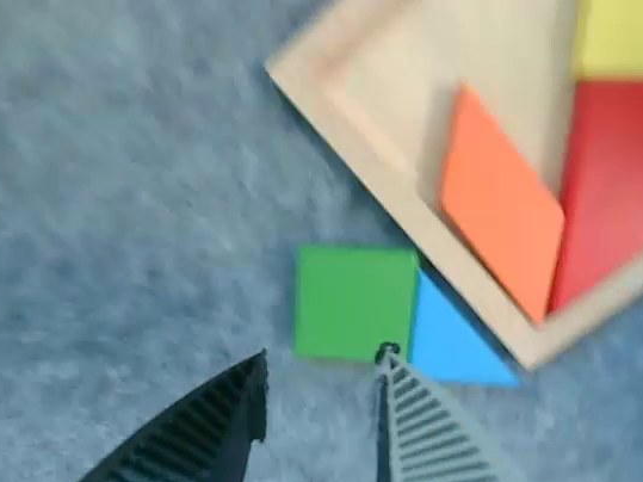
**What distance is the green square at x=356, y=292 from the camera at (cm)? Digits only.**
16.4

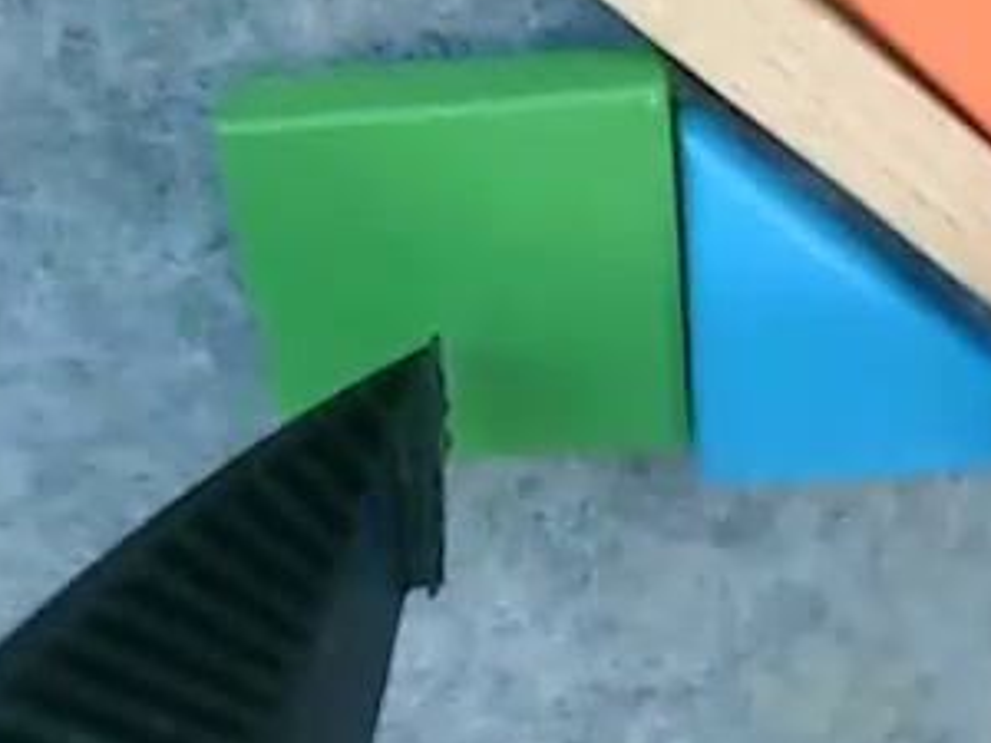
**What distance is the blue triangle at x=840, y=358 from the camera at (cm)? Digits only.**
12.4

